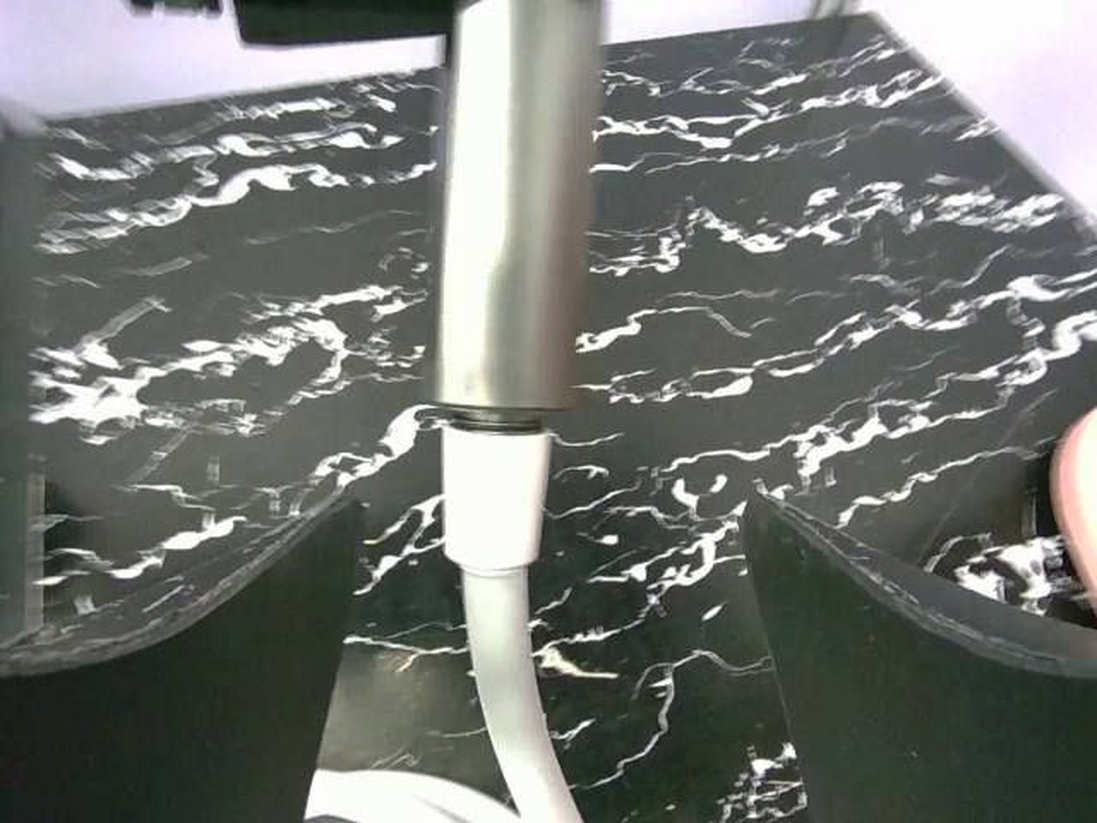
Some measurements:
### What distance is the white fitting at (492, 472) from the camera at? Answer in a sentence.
The camera sees the white fitting at (492, 472) at a depth of 5.3in.

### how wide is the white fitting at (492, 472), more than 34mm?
no

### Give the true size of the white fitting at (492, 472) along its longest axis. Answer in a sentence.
Judging from the image, the white fitting at (492, 472) is about 1.2in long.

